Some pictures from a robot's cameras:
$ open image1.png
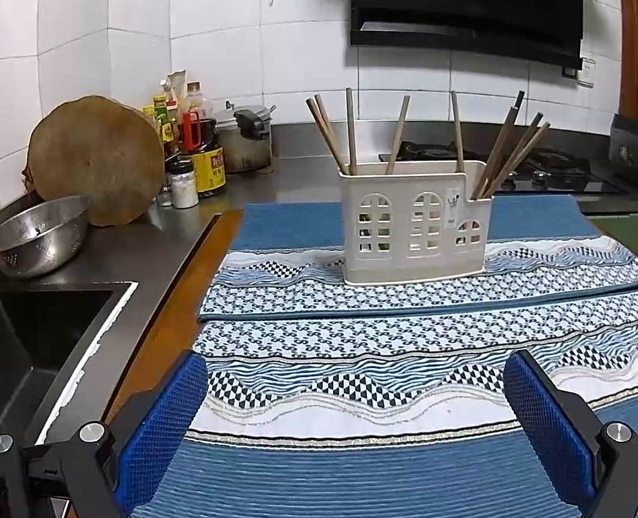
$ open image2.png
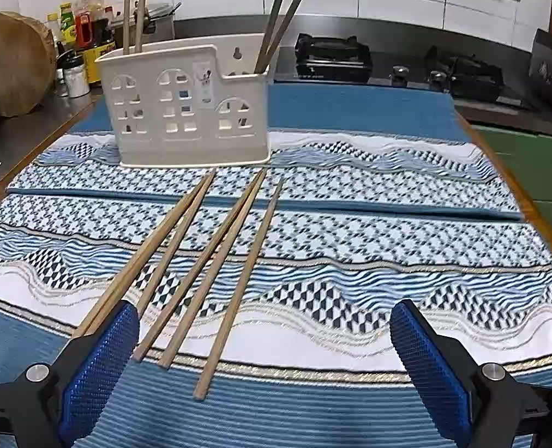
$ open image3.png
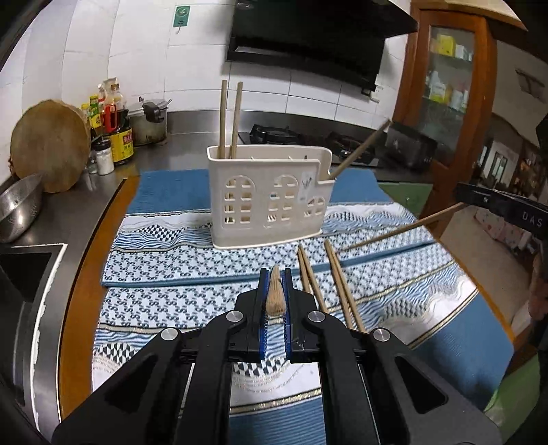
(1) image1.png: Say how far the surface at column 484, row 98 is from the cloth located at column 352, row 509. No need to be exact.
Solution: I get 1349 millimetres.
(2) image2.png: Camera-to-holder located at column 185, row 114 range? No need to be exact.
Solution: Depth: 345 millimetres.
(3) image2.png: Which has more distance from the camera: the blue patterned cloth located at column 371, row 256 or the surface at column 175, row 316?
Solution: I think the blue patterned cloth located at column 371, row 256.
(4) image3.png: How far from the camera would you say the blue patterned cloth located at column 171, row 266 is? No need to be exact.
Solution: Approximately 270 millimetres.
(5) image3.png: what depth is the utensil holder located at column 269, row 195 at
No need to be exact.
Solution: I'd estimate 284 millimetres.
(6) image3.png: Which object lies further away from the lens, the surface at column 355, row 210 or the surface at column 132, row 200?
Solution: The surface at column 355, row 210 is more distant.
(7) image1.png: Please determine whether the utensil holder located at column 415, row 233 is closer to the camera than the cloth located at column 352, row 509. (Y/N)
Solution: N.
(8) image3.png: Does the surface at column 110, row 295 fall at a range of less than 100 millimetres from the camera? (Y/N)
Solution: N.
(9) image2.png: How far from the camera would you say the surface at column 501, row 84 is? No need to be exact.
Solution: I'd estimate 785 millimetres.
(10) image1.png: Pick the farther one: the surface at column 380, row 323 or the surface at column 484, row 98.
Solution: Farther: the surface at column 484, row 98
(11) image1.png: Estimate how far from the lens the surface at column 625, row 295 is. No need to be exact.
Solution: It's 383 millimetres away.
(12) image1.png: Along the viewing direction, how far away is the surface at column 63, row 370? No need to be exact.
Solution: It's about 361 millimetres away.
